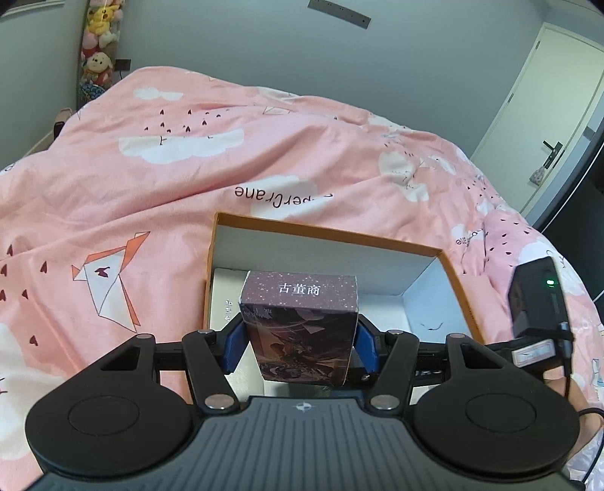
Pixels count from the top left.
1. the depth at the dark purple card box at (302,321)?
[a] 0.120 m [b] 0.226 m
[a]
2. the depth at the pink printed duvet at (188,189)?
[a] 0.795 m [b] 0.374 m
[b]
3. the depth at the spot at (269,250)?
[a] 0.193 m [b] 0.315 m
[b]
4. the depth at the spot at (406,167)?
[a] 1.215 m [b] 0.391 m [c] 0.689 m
[c]
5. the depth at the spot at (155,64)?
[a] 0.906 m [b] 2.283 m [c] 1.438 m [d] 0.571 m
[c]
